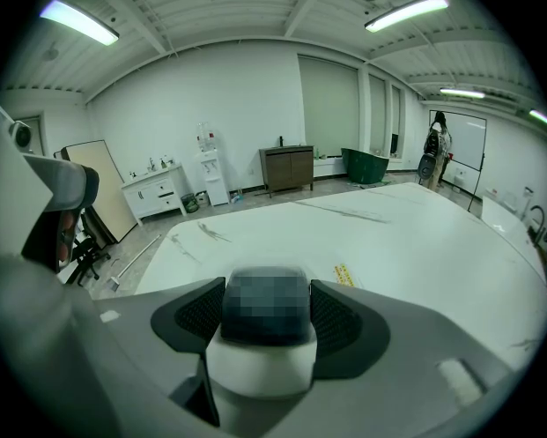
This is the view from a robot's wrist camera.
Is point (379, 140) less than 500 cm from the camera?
Yep
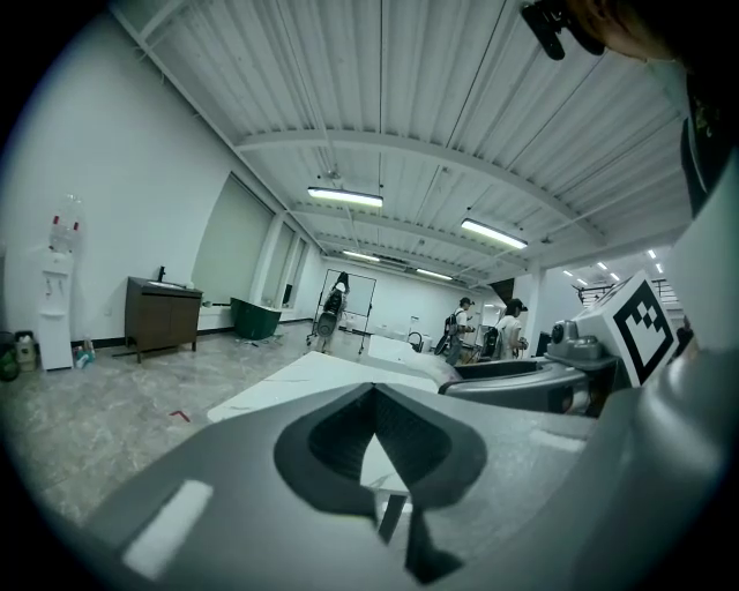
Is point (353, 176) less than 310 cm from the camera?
Yep
